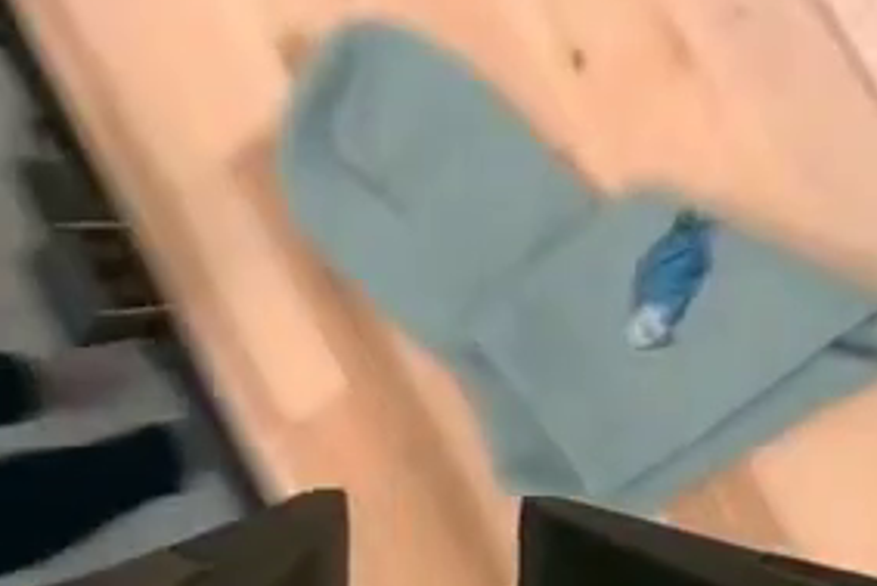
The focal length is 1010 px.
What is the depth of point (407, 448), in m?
0.410
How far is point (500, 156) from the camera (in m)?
0.381
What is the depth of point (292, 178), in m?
0.415
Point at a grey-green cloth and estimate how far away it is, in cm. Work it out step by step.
Pixel: (568, 268)
Edge pixels: (280, 157), (774, 435)
Size in the image = √((774 - 280)² + (435 - 157)²) = 567 px
Real size ≈ 21.8 cm
Distance = focal length · real size / size in the image = 1010 · 21.8 / 567 = 38.8 cm
